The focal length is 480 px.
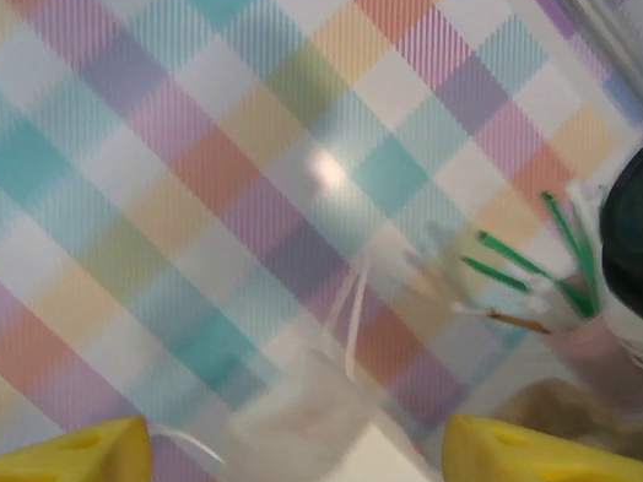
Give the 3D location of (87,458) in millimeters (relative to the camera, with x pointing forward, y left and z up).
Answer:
(70, 35, -33)

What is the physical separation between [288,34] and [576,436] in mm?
580

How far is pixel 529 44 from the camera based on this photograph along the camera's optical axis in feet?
2.460

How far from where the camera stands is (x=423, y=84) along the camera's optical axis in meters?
0.714

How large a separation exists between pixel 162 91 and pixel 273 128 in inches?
6.05

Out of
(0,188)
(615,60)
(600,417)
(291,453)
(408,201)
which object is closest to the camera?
(291,453)

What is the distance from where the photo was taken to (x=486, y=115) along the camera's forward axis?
0.737m

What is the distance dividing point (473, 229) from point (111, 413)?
0.579 m

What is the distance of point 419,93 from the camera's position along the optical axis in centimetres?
71.3

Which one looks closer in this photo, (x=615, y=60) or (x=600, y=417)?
(x=600, y=417)

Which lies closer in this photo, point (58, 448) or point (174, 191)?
point (58, 448)

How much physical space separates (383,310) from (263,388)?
20.5cm

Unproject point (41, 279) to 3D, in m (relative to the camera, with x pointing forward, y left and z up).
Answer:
(0.604, 0.367, -0.049)

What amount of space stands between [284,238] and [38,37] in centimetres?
40.7

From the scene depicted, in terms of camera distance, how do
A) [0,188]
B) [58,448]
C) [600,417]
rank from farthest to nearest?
[0,188] > [600,417] > [58,448]

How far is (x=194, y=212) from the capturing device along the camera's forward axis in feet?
2.121

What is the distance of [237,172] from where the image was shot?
0.658 metres

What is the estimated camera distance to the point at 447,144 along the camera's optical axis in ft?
2.374

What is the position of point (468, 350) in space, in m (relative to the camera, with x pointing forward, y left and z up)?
(0.734, -0.220, -0.165)

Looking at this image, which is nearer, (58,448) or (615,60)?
(58,448)

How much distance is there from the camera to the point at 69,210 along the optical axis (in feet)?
1.999

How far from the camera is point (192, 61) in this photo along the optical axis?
0.640 m

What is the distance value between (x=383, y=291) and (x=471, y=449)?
2.066 feet
